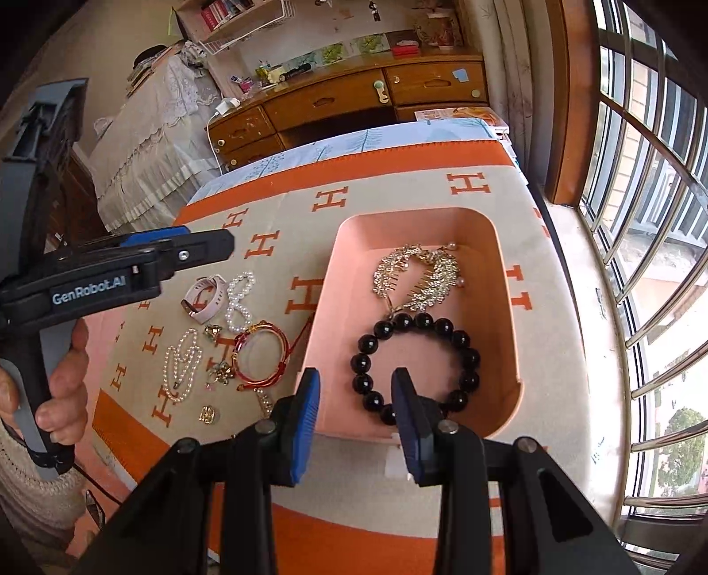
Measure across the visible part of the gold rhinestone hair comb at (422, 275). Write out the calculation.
Physical size ~ 7.3 cm
Opposite edges: (373, 286), (459, 268)
Size in the image = sqrt((459 - 373)**2 + (286 - 268)**2) = 88 px
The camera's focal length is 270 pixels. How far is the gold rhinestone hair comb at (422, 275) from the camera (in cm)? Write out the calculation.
Depth = focal length * physical size / size in the image = 270 * 7.3 / 88 = 22.4 cm
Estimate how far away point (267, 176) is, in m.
0.440
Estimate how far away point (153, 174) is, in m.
1.051
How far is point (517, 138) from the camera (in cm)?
70.6
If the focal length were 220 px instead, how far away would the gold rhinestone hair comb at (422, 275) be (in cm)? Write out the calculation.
Depth = focal length * physical size / size in the image = 220 * 7.3 / 88 = 18.2 cm
